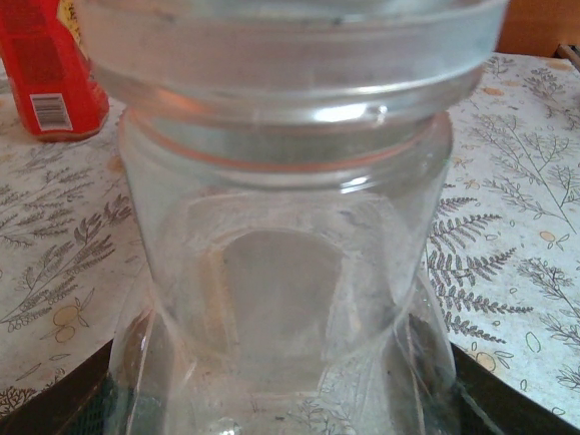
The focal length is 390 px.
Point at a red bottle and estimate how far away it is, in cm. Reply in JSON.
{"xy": [45, 49], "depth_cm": 28.0}
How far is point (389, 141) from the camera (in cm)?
29.3
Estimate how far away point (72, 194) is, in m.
0.263
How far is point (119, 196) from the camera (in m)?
0.261
